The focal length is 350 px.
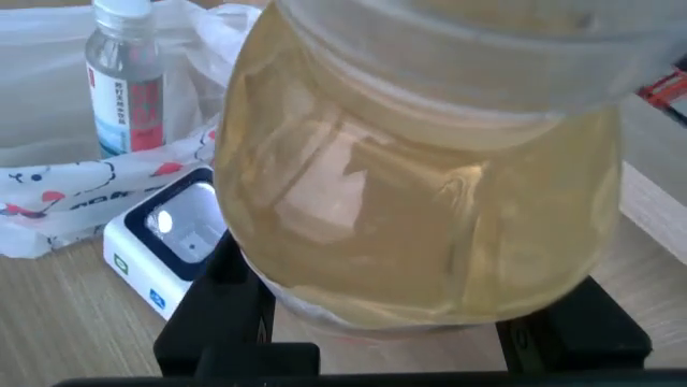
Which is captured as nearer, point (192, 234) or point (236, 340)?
point (236, 340)

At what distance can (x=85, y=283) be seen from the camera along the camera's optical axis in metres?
0.29

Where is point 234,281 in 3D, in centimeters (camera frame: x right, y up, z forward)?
(-2.5, -2.1, 8.2)

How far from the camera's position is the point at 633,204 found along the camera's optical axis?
20.6 centimetres

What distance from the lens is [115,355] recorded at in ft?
0.87

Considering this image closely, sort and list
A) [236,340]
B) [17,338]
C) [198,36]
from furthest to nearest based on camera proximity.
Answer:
1. [198,36]
2. [17,338]
3. [236,340]

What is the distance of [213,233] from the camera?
11.70 inches

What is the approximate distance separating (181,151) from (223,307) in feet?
0.91

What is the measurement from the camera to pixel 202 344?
6.8 centimetres

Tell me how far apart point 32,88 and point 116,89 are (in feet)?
0.50

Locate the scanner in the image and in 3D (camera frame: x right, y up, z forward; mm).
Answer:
(172, 242), at (-138, -41, 282)

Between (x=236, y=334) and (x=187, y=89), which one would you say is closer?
(x=236, y=334)

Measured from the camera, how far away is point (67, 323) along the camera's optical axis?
266 mm

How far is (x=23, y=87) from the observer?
33.8 cm

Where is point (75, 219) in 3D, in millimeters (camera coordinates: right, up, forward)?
(-226, -24, 292)

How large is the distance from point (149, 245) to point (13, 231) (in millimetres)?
110

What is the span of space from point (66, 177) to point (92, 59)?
0.09m

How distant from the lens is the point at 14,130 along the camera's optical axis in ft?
1.10
